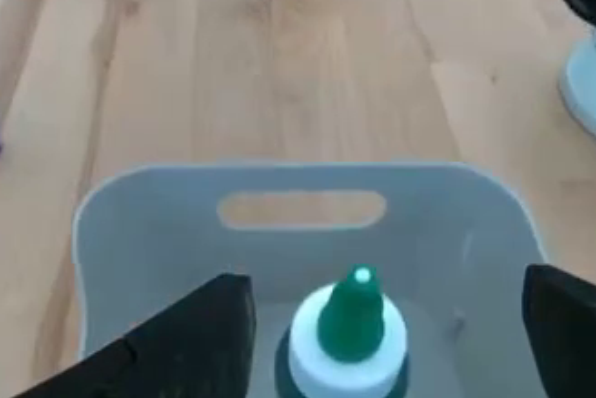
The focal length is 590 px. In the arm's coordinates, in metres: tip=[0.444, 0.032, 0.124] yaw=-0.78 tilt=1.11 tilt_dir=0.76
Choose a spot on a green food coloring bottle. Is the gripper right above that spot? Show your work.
Green food coloring bottle: at (342, 375)
Spot straight below the gripper: (382, 334)
Offset right in the picture ≈ -0.007 m
Offset up in the picture ≈ -0.003 m
Picture right, in the arm's axes = (cos(yaw), sin(yaw)) = (cos(-0.78), sin(-0.78)) = (0.711, -0.703)
Picture up, in the arm's axes = (-sin(yaw), cos(yaw)) = (0.703, 0.711)
Move = offset right * picture right + offset up * picture up = -0.007 * (0.711, -0.703) + (-0.003) * (0.703, 0.711) = (-0.007, 0.003) m
New position = tip + move = (0.444, 0.032) + (-0.007, 0.003) = (0.437, 0.035) m
Distance to move = sqrt((-0.007)^2 + 0.003^2) = 0.008 m
Lined up (within 0.02 m)? 0.008 < 0.02, so yes
